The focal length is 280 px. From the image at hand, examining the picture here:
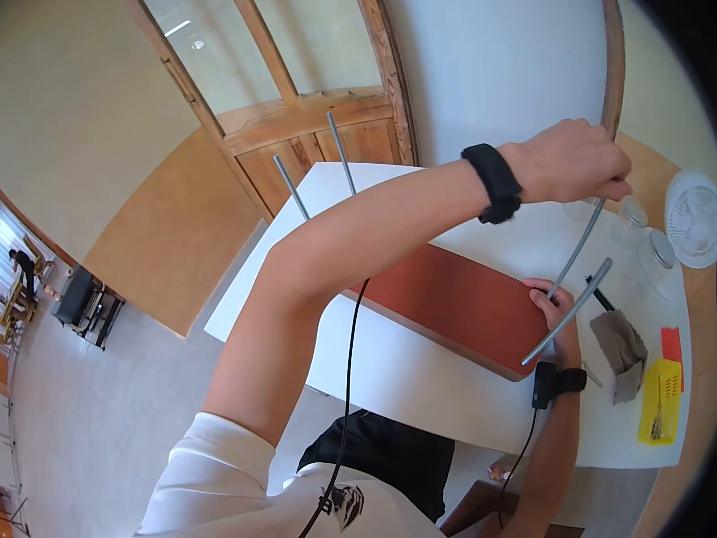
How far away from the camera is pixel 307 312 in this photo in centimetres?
21.1

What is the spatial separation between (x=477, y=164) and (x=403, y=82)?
955mm

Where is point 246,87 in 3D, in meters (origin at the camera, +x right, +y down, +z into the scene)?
(-0.521, -0.935, 1.090)

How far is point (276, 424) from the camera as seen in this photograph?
6.88 inches

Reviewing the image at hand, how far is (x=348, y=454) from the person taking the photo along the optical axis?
1.633ft

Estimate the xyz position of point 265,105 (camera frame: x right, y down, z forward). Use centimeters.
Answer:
(-44.9, -86.1, 119.9)

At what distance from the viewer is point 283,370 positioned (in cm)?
18.2

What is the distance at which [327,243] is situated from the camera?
21.2cm

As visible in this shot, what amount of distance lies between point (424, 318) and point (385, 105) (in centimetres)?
84.8

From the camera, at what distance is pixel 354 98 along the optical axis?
0.894 m

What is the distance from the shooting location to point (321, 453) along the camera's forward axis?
1.671 feet

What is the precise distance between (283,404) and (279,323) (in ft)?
0.205

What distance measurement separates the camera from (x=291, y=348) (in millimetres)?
191

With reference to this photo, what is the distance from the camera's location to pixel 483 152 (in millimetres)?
184

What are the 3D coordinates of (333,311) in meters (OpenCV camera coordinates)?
(-0.042, 0.073, 0.467)
